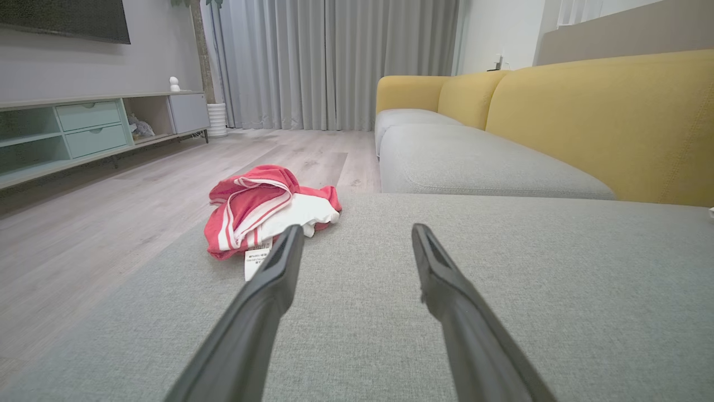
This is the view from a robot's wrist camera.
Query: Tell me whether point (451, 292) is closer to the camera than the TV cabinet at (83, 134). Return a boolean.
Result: true
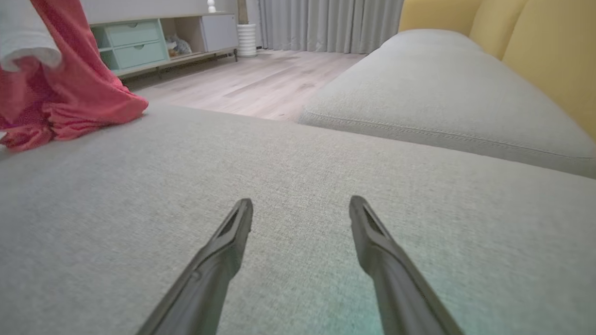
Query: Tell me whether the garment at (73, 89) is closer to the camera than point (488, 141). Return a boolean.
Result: true
